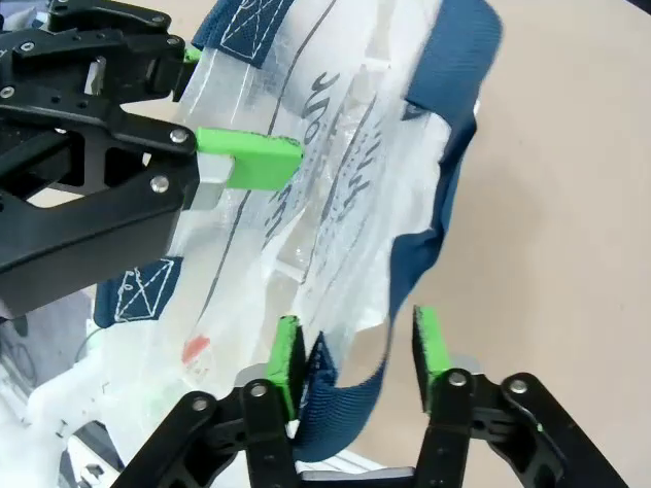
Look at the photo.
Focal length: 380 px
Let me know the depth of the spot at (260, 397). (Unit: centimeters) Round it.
10 centimetres
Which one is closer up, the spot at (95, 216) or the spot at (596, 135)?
the spot at (95, 216)
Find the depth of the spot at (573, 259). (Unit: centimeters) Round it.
31 centimetres
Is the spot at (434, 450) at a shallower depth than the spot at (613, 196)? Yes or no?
yes
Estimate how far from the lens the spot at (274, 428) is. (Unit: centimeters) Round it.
8 centimetres
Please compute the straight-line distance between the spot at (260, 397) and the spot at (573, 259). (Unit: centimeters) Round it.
33 centimetres
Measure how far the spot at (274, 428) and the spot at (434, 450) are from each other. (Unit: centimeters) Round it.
4 centimetres
